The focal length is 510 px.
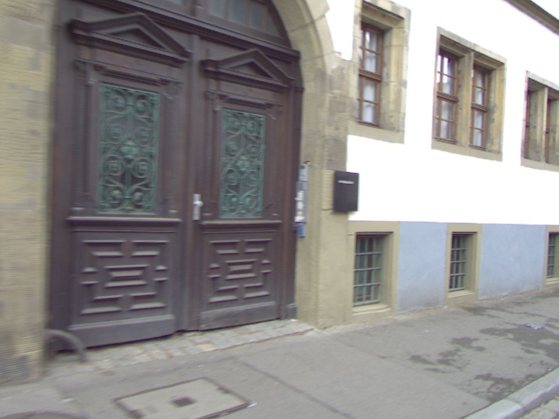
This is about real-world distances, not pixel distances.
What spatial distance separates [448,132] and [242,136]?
3877 millimetres

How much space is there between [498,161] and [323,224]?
4.10m

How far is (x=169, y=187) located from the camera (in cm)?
455

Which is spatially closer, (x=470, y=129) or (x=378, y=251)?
(x=378, y=251)

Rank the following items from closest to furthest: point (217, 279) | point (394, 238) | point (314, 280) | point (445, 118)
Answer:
point (217, 279)
point (314, 280)
point (394, 238)
point (445, 118)

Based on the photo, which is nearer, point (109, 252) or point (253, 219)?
point (109, 252)

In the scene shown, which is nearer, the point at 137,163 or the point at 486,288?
the point at 137,163

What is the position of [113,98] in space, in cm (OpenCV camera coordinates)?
(-140, -90, 417)

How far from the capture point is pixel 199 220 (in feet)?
15.8

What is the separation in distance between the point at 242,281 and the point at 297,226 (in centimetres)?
92

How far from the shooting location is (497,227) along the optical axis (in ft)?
27.7

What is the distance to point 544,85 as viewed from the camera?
9.78 meters

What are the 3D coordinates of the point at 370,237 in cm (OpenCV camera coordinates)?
(111, 34, 658)

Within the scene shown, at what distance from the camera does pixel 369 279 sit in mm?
6558

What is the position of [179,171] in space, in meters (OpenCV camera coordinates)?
(-0.93, -0.34, 4.65)

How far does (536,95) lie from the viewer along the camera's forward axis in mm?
9801

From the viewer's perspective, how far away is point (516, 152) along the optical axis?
343 inches

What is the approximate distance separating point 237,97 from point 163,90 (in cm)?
87

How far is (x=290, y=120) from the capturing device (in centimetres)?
563

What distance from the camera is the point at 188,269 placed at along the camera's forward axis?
4.71 meters

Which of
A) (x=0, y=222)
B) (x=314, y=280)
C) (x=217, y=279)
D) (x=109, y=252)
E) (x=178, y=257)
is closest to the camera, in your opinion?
(x=0, y=222)

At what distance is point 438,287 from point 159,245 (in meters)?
4.34

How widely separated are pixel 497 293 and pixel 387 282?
2.77 m
